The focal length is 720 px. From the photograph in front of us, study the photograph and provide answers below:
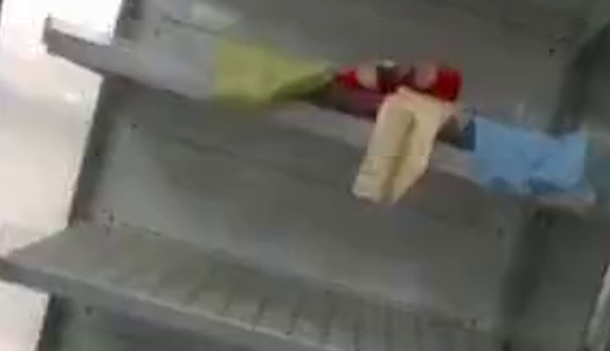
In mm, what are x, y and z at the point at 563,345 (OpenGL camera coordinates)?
(419, -273, -1099)

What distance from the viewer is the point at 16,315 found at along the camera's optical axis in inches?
59.35

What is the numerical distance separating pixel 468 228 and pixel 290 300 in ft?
1.331

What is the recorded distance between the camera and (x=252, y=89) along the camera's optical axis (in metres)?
1.098

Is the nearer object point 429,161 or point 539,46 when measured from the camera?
point 429,161

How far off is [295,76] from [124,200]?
2.025 feet

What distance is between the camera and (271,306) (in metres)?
1.290

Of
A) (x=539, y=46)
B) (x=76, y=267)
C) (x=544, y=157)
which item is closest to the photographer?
(x=544, y=157)

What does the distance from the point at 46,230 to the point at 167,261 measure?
29.1 centimetres

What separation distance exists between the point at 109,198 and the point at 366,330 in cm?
62.0

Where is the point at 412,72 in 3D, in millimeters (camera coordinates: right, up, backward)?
(172, 160, -1144)

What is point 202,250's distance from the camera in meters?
1.528

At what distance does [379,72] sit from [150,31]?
1.940 feet

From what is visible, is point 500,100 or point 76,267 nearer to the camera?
point 76,267

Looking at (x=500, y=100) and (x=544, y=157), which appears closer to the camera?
(x=544, y=157)

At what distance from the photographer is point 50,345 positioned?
1545mm

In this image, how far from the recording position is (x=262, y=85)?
109.5 cm

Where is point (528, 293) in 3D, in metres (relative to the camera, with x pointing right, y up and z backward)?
(0.458, -0.239, -1.407)

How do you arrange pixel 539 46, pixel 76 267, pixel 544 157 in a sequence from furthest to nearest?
pixel 539 46, pixel 76 267, pixel 544 157

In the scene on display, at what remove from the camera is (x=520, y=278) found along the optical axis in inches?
56.72

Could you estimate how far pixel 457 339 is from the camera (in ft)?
4.478

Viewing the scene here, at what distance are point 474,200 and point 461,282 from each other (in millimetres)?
176

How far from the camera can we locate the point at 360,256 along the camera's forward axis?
1495 millimetres
